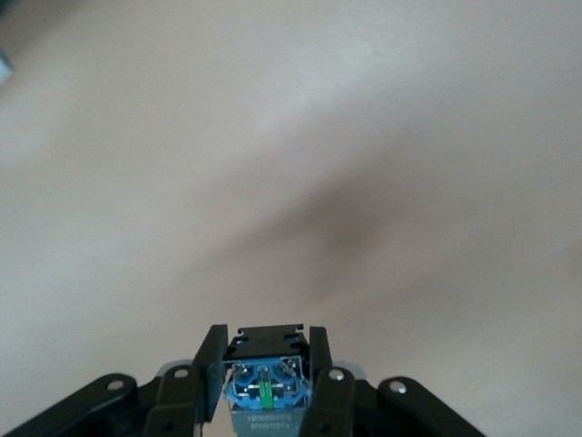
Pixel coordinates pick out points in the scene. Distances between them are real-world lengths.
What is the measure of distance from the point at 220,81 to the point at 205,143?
64 millimetres

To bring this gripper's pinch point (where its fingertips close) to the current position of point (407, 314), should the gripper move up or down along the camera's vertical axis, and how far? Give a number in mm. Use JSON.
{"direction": "down", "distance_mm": 48}

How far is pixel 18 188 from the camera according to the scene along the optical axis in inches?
15.97

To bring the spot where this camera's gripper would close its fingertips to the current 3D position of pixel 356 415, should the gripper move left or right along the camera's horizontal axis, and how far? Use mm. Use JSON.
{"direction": "right", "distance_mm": 30}

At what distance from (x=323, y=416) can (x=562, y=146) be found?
1.205 ft

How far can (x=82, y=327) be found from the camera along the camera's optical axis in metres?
0.455

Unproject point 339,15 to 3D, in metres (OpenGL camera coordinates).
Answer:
(0.042, 0.187, -0.320)

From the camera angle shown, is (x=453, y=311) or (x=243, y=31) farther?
(x=453, y=311)

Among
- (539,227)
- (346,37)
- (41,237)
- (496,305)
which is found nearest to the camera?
(346,37)

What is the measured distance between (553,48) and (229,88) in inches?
11.72

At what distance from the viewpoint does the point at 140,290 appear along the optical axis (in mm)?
429

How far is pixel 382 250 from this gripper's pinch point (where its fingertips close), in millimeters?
244

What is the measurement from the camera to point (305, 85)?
1.118ft

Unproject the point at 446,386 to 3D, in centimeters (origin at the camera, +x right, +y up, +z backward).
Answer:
(18.5, -20.2, -42.4)

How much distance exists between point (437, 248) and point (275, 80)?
0.790 ft

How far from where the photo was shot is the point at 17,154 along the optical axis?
15.49 inches

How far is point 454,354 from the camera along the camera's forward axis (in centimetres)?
41.0

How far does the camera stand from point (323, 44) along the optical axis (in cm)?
32.8

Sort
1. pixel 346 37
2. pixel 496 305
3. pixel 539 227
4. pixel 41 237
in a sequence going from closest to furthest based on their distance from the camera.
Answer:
pixel 346 37, pixel 539 227, pixel 496 305, pixel 41 237

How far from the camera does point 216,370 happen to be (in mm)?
137

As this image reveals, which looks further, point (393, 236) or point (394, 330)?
point (394, 330)

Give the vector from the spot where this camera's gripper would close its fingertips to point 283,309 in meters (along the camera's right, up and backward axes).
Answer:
(-0.001, -0.047, -0.252)

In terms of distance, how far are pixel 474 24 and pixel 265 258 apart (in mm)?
304

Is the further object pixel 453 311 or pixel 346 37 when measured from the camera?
pixel 453 311

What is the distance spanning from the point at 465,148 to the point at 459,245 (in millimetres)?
101

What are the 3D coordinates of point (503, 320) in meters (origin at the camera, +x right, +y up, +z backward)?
(0.235, -0.113, -0.391)

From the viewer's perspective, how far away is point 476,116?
13.10 inches
